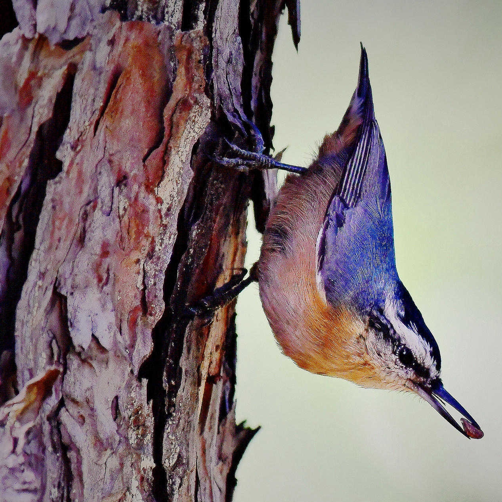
> how long is the thing, the bird near [342, 267]
Report lengths in cm.
10.8 cm
> What is the distance between the camera and the bird near [342, 267] in cm?
20.8 cm
